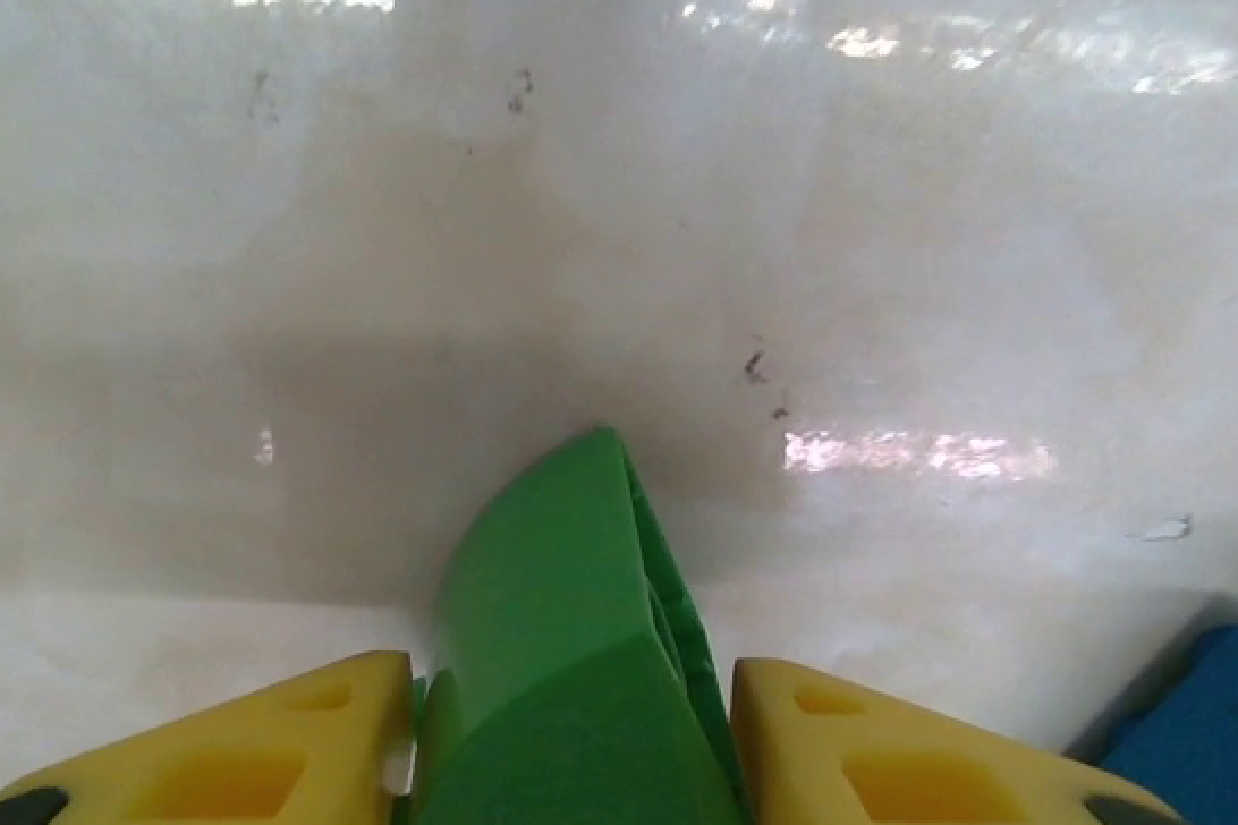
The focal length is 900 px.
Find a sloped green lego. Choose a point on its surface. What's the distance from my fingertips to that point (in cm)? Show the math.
Where the fingertips would meet: pixel (573, 702), depth ≈ 9.4 cm
Sloped green lego: pixel (577, 776), depth ≈ 7.7 cm
Forward = object depth - fingertip depth = 7.7 - 9.4 = -1.7 cm
Right of the fingertips ≈ 0.0 cm
Down from the fingertips ≈ 0.0 cm
Straight-line distance = √(forward² + right² + down²) = √((-1.7)² + 0.0² + 0.0²) = 1.7 cm
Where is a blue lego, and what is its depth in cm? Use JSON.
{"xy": [1218, 749], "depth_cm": 10.5}
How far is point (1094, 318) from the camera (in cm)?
9.4
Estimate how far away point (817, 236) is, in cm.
8.9
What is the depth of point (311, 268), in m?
0.087
